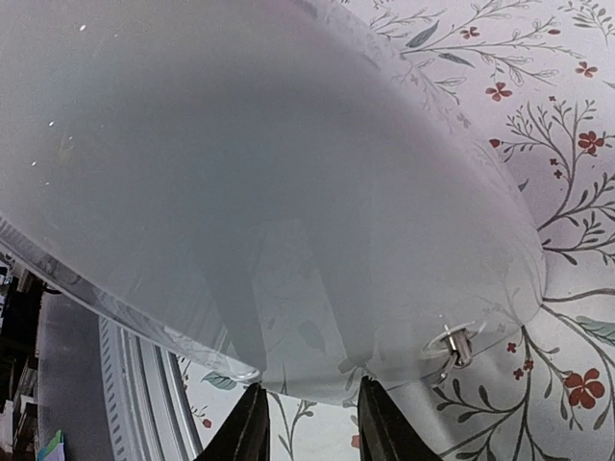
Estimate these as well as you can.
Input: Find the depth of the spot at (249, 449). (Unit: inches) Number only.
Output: 2.6
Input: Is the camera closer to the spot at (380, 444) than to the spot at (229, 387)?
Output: Yes
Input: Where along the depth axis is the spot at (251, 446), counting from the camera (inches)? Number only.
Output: 2.7
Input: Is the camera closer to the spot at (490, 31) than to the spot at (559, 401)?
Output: No
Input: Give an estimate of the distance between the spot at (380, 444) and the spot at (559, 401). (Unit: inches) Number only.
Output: 3.0
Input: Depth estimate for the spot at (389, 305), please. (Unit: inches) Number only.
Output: 2.9
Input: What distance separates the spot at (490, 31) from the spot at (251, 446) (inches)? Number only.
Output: 9.6
